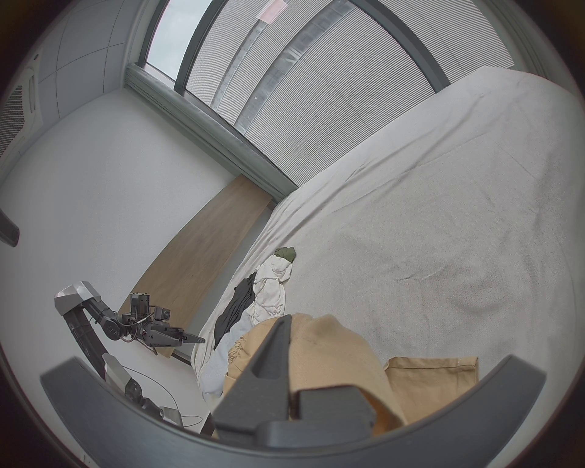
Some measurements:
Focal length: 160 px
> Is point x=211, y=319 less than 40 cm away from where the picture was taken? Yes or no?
No
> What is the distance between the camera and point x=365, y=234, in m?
0.356 m
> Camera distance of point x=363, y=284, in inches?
10.8 in
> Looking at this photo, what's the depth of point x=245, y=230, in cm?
123.1 cm
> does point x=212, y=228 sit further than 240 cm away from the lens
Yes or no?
No
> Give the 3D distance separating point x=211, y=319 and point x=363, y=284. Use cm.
82.4 cm
